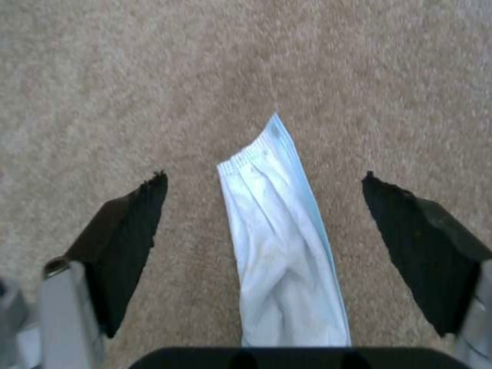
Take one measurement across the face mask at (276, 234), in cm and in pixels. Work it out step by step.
Real size: about 6.0 cm
Endpoints: (232, 241), (324, 228)
Size in pixels = sqrt((324 - 232)^2 + (241 - 228)^2) = 93 px
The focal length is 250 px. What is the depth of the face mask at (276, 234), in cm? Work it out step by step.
Depth = focal length * real size / size in pixels = 250 * 6.0 / 93 = 16.1 cm
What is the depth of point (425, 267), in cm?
8.7
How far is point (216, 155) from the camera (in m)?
0.183
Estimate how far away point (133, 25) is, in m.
0.202
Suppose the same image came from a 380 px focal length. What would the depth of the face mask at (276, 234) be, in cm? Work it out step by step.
Depth = focal length * real size / size in pixels = 380 * 6.0 / 93 = 24.5 cm
